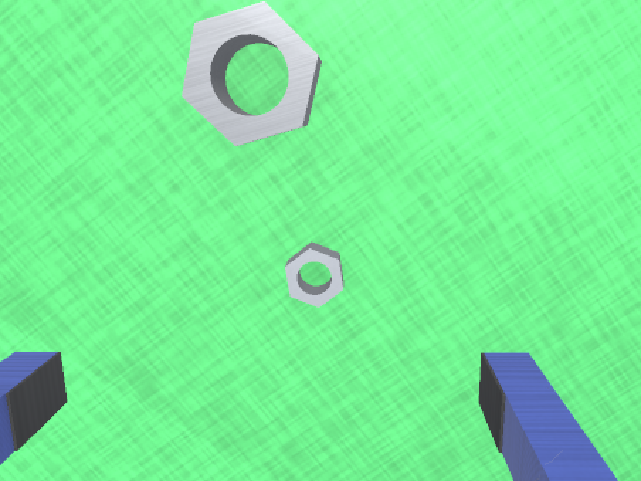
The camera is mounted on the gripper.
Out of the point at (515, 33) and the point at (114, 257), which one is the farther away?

the point at (114, 257)

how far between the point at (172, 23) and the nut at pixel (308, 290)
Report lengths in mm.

86 mm

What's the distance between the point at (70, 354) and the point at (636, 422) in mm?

187 mm

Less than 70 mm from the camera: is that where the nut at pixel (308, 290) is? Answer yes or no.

no

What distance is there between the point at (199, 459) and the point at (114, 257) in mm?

74 mm

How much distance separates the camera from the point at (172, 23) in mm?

150 mm

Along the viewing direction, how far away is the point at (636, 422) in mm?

170 mm

